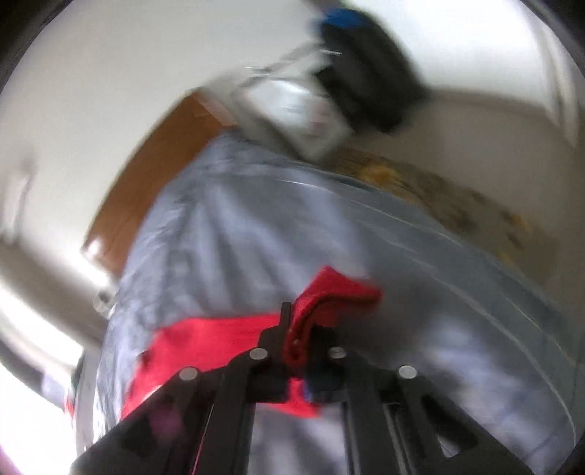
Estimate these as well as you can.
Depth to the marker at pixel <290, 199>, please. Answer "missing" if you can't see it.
missing
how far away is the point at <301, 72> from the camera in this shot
1.11 m
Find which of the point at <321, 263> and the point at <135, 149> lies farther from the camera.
the point at <135, 149>
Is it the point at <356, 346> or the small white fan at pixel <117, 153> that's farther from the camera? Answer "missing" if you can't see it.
missing
